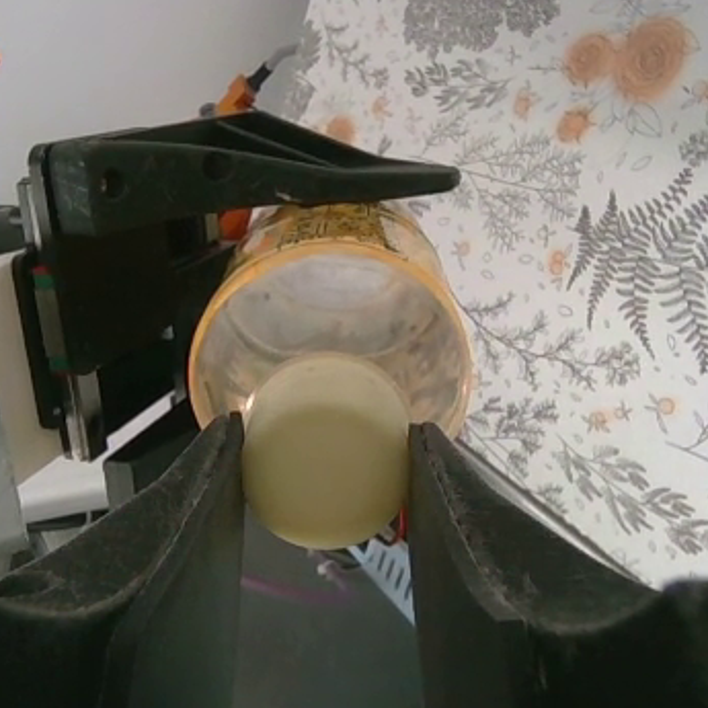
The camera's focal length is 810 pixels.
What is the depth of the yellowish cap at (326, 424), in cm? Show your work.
Real size ≈ 3.5 cm
Edge pixels: (326, 354), (326, 548)
Size in pixels = 548 - 354 = 194 px
Distance from the camera = focal length × real size / size in pixels = 810 × 3.5 / 194 = 14.6 cm
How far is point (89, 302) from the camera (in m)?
0.217
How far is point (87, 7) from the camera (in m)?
0.679
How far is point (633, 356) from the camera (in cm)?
43.5
